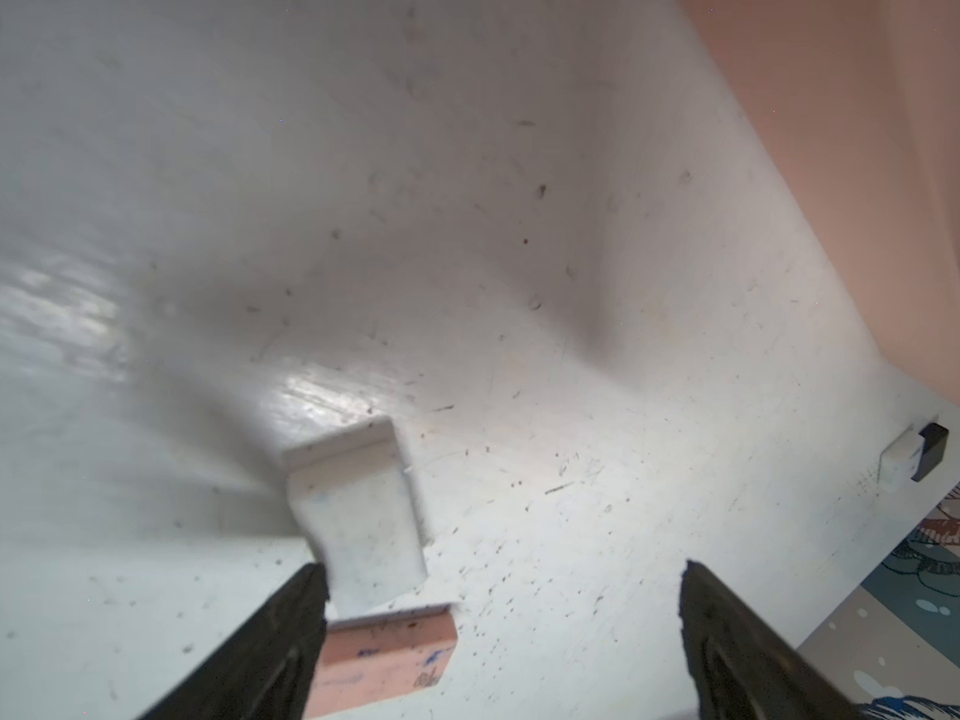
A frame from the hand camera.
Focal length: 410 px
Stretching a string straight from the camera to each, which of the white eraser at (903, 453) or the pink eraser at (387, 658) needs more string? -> the white eraser
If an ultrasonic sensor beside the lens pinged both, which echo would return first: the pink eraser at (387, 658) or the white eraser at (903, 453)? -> the pink eraser
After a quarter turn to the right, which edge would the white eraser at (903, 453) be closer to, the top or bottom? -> bottom
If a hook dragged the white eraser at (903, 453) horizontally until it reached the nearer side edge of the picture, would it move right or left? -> right
